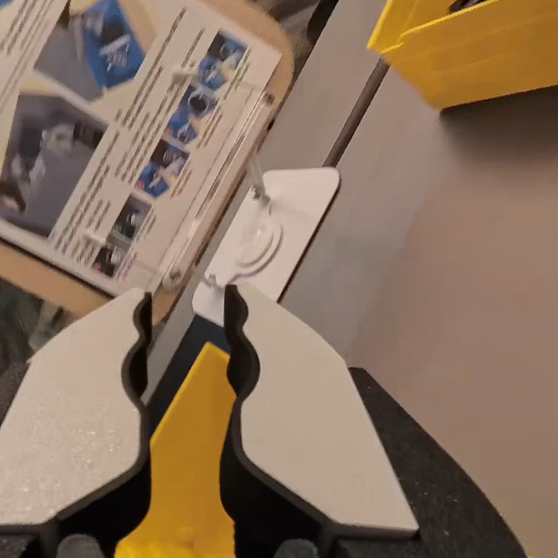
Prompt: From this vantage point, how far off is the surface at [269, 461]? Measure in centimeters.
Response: 7.1

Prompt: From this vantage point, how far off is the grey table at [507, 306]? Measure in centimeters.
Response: 34.5

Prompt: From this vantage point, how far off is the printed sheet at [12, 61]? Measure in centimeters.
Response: 35.3

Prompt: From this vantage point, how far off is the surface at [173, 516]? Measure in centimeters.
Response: 37.5

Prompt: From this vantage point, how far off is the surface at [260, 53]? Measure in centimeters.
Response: 43.3

